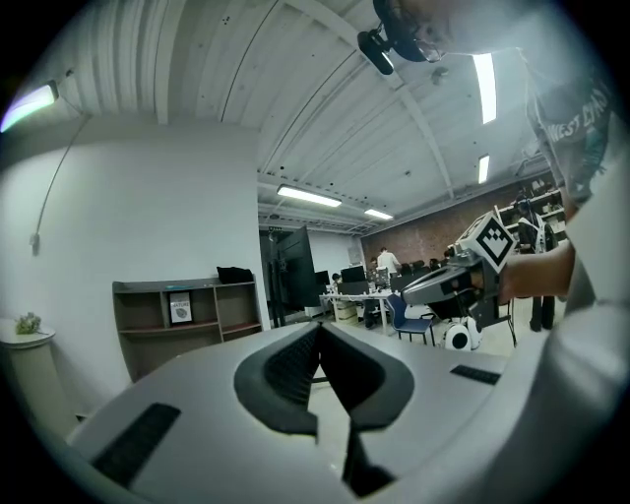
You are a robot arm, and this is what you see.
nearer the camera, the point at (340, 194) or the point at (376, 252): point at (340, 194)
farther item, the point at (263, 242) vs the point at (307, 177): point at (263, 242)
farther item, the point at (368, 290) vs the point at (311, 213): point at (311, 213)
distance camera to the point at (352, 134) (meters): 1.60
